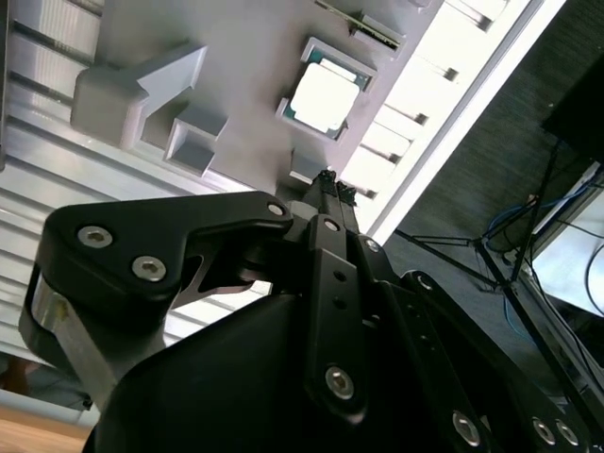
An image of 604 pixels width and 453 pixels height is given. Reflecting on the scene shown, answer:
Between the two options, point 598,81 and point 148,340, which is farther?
point 598,81

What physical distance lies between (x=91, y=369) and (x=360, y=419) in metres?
0.049

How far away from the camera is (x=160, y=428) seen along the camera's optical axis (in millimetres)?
51

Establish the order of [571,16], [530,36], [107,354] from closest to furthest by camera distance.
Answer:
1. [107,354]
2. [530,36]
3. [571,16]

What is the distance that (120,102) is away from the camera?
6.53 inches

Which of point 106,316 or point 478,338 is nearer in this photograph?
point 106,316

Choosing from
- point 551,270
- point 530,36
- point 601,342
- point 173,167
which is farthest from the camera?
point 601,342

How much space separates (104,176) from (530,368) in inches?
78.94

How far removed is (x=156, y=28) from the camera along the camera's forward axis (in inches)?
10.86

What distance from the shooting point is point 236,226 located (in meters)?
0.098

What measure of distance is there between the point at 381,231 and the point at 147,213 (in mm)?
308

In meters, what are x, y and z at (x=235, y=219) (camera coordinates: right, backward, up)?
(-0.017, -0.100, 0.001)

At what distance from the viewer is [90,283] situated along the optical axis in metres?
0.068

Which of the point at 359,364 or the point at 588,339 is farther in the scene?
the point at 588,339

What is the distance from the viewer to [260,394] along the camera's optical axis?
6.3cm

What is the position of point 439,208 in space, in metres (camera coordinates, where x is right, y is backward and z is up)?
(0.490, -1.320, 0.059)

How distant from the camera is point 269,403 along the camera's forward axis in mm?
62

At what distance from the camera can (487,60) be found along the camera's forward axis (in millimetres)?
286

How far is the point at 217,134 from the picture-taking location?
0.923 ft

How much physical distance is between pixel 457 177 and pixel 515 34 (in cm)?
104.6

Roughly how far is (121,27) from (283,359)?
29.8 centimetres

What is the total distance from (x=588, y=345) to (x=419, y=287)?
6.506 feet

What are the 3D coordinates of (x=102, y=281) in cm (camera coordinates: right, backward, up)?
(-3.6, -6.7, -1.0)
